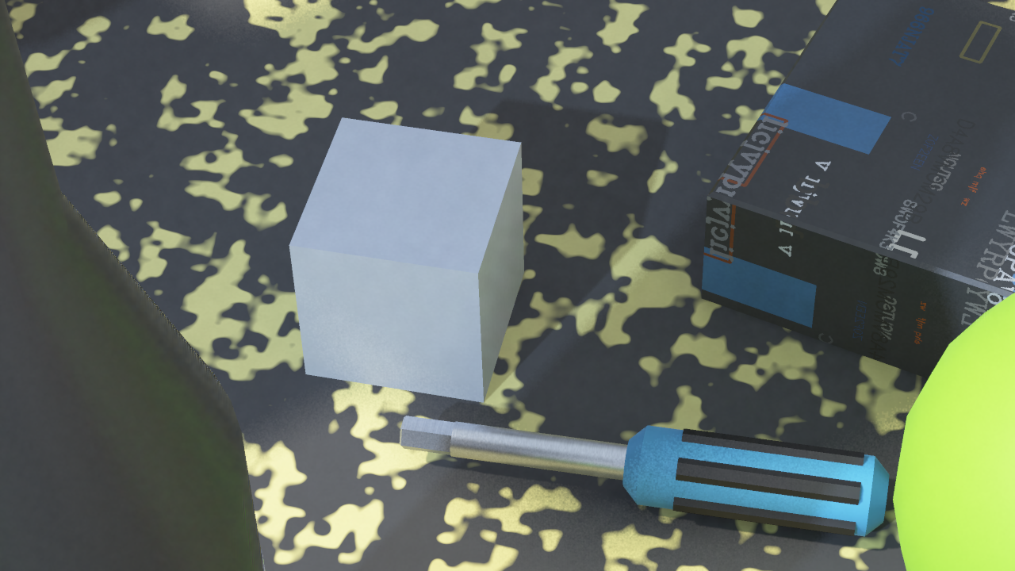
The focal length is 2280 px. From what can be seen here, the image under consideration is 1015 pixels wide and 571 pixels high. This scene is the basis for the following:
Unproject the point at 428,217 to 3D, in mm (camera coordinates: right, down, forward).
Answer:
(-15, -13, 435)

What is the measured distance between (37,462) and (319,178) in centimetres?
21.5

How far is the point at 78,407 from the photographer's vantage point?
234 millimetres

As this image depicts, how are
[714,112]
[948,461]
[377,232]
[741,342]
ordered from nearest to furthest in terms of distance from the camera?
[948,461]
[377,232]
[741,342]
[714,112]

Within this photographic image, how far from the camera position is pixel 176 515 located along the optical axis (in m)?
0.247

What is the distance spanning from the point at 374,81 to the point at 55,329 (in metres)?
0.293

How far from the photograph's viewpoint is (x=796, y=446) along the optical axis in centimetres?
42.1

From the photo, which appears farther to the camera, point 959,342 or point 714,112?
point 714,112

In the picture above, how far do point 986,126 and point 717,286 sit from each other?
63 mm

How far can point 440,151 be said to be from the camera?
1.467 ft

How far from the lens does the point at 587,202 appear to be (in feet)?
1.605

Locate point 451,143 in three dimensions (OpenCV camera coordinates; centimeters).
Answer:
(-1.1, -2.8, 44.9)

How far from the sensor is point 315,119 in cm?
50.9

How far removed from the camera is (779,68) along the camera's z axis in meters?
0.518

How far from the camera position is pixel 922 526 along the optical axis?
372 mm

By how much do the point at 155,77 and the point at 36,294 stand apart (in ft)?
0.982

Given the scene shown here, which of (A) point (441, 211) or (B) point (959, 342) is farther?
(A) point (441, 211)
